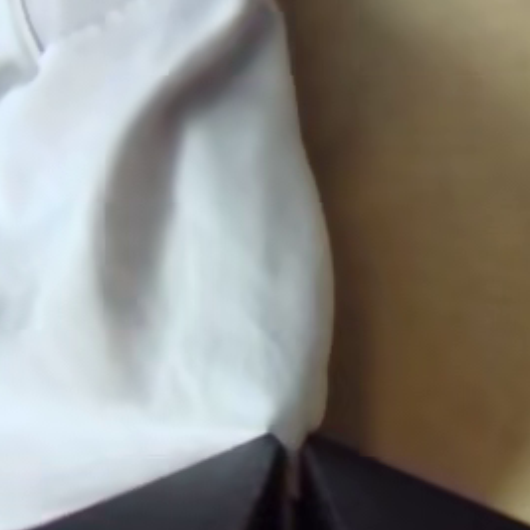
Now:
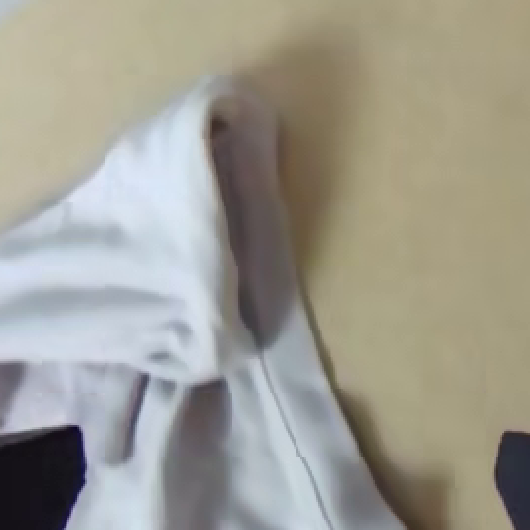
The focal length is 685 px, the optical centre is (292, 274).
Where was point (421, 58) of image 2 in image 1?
out of view
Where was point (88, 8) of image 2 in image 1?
out of view
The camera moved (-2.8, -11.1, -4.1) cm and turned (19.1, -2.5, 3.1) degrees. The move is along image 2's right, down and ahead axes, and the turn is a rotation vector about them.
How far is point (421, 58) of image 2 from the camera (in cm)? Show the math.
Same point in image 1: out of view, so can't triangulate
Depth ≈ 25.6 cm
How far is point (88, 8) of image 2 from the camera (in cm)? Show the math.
Same point in image 1: out of view, so can't triangulate
Depth ≈ 35.0 cm
